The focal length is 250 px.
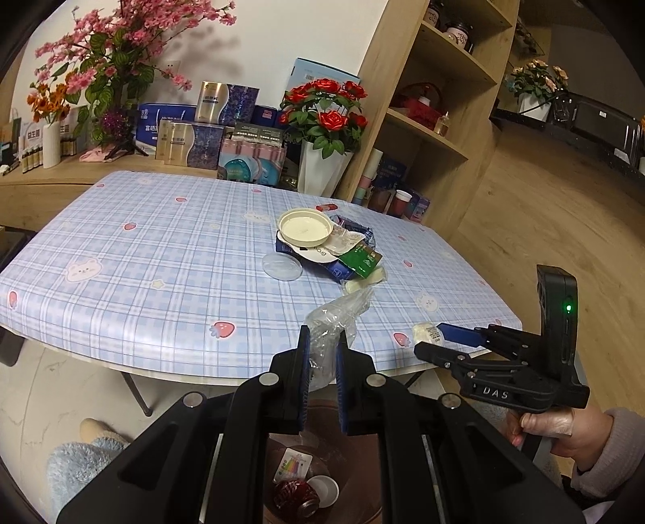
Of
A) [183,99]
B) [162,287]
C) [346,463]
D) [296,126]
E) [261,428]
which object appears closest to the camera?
[261,428]

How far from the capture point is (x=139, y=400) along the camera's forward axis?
430mm

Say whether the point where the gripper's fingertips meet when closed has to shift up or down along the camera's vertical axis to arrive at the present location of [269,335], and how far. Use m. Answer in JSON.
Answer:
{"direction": "down", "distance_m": 0.047}

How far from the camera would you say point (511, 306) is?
689 mm

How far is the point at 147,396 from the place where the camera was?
1.724 ft

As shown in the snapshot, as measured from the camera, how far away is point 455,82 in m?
0.792

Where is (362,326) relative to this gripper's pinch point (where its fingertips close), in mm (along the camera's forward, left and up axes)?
(227, -62, -52)

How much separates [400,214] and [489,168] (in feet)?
1.526

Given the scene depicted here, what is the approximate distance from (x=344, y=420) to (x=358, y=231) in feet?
1.576

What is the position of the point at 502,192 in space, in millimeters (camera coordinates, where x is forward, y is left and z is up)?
(756, -720, 298)

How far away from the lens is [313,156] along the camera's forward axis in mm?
733

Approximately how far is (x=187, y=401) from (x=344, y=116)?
2.450 feet

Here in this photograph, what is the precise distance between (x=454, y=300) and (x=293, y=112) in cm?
67.6

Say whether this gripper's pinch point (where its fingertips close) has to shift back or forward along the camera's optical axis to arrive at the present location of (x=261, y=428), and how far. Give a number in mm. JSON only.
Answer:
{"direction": "back", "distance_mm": 75}

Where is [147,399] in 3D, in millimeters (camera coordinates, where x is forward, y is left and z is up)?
(518, 508, -384)

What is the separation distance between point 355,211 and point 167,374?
27.35 inches

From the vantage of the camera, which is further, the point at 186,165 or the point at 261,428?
the point at 186,165

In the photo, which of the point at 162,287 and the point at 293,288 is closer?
the point at 162,287

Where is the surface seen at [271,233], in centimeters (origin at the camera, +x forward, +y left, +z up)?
(49.0, 9.8, 6.9)

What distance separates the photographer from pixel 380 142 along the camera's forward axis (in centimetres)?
102.7

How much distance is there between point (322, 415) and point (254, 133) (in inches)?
34.09

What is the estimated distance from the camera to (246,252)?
41.6 centimetres

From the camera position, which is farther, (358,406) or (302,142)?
(302,142)

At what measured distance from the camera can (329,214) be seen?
0.690 meters

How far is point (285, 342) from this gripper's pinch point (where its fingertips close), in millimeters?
175

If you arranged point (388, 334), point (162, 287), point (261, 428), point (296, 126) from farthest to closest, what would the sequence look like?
1. point (296, 126)
2. point (388, 334)
3. point (162, 287)
4. point (261, 428)

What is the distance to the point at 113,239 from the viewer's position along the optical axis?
0.315 meters
